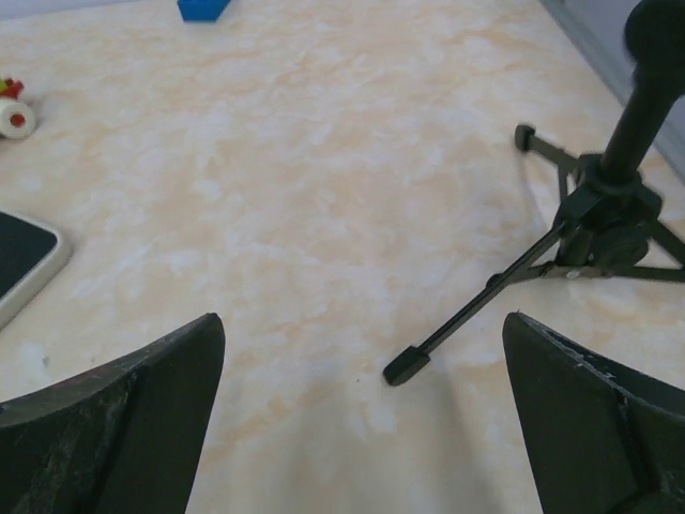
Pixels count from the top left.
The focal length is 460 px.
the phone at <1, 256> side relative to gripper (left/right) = Left
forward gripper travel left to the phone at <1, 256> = 9.3 centimetres
